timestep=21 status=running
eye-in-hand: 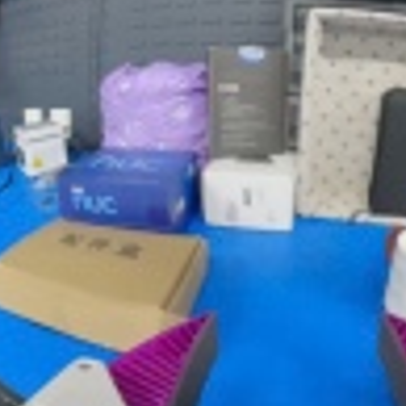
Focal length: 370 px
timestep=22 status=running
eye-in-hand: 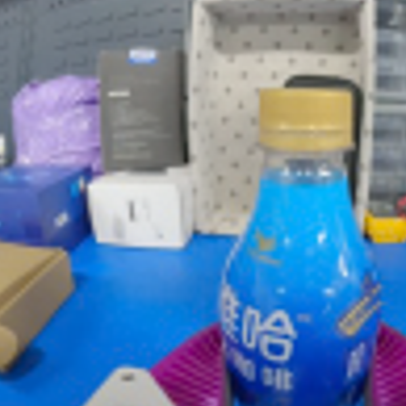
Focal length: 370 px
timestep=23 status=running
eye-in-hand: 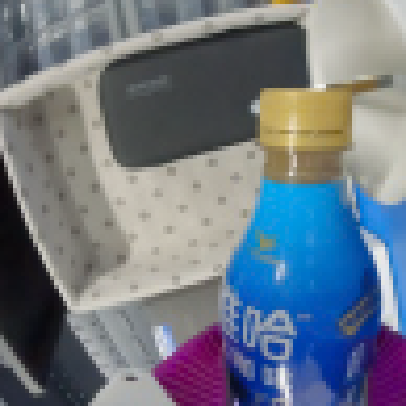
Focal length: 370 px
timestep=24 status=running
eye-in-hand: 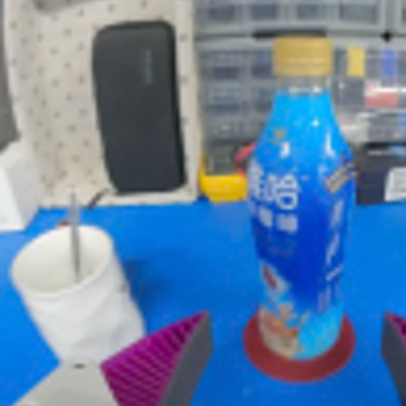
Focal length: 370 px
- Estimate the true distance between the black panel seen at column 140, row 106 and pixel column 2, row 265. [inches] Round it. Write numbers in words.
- ten inches
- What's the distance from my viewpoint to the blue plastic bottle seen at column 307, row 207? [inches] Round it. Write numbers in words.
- seven inches
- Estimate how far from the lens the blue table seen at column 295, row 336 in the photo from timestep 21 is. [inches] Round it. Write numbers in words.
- fourteen inches
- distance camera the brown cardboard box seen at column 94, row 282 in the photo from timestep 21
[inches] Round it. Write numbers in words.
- fourteen inches
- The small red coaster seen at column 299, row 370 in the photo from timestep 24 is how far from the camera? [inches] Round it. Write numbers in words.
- nine inches
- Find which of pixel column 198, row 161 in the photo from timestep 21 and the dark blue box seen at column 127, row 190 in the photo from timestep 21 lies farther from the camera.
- pixel column 198, row 161 in the photo from timestep 21
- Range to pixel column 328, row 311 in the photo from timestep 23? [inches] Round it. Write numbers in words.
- three inches
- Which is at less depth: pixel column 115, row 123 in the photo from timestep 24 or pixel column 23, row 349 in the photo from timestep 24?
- pixel column 23, row 349 in the photo from timestep 24
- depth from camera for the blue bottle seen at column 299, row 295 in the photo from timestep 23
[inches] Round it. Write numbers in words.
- four inches
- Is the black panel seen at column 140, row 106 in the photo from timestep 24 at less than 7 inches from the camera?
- no
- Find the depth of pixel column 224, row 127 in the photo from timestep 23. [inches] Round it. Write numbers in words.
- thirteen inches
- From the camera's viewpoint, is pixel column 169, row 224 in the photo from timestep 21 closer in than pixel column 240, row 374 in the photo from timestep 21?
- no
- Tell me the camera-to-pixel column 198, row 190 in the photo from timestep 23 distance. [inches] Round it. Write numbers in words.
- seventeen inches
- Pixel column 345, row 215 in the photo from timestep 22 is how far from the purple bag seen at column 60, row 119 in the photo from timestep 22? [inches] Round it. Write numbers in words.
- twenty-four inches
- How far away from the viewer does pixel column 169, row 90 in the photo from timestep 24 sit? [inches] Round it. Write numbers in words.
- sixteen inches
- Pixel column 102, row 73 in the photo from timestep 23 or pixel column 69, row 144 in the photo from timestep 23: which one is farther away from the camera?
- pixel column 69, row 144 in the photo from timestep 23
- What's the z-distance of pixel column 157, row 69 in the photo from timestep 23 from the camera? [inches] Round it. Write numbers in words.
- thirteen inches
